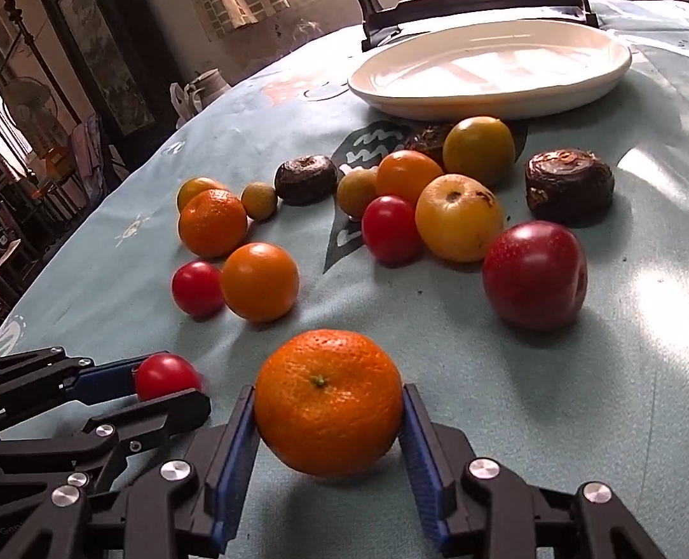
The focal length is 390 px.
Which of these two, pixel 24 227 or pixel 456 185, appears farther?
pixel 24 227

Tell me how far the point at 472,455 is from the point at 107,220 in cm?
46.6

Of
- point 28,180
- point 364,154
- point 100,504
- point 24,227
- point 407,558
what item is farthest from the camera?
point 24,227

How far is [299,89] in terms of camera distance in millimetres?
467

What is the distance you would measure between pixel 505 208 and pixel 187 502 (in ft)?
0.609

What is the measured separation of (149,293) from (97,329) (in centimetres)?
5.2

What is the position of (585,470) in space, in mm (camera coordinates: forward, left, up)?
(85, -69, -53)

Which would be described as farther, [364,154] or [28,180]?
[28,180]

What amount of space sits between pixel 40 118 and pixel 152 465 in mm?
2654

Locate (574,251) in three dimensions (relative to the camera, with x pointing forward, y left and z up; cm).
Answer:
(11.2, -7.5, 1.0)

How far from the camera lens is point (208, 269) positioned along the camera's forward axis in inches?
8.02

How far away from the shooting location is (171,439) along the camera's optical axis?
14.9 centimetres

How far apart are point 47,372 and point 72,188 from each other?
10.443ft

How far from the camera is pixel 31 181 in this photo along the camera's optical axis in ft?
8.953

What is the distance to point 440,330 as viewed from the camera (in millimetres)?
147

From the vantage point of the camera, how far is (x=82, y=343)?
9.47 inches

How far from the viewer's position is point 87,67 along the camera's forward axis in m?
1.411

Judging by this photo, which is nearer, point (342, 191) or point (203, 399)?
point (203, 399)

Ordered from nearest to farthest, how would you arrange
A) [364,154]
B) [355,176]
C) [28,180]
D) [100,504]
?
[100,504], [355,176], [364,154], [28,180]

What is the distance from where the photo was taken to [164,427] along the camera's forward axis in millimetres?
136

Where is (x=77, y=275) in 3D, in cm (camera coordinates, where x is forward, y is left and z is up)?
(33.5, 27.5, 0.7)

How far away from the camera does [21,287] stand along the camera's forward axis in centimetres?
270.2

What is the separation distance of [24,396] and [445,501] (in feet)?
0.595
